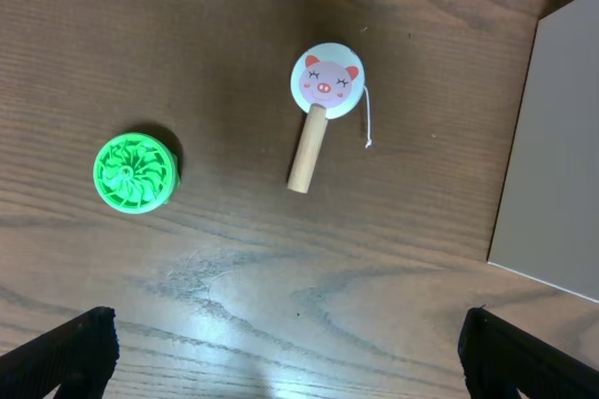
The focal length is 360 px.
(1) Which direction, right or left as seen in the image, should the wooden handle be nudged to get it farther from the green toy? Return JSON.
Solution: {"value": "right"}
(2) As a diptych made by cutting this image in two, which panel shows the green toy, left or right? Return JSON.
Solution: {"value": "left"}
